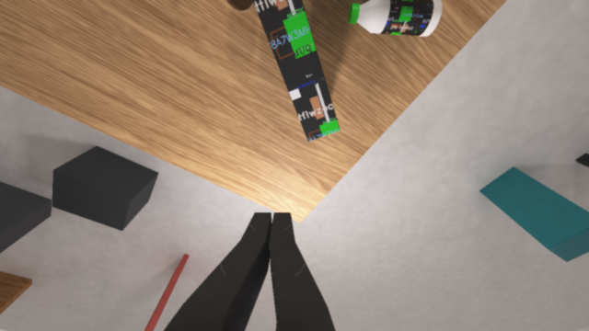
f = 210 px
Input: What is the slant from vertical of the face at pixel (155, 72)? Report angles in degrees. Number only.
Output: 90
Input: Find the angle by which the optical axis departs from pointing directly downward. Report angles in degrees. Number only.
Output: 32
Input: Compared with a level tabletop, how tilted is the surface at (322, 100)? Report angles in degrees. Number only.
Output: 0
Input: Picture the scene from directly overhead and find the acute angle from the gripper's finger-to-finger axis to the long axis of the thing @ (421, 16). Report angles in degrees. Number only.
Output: 3
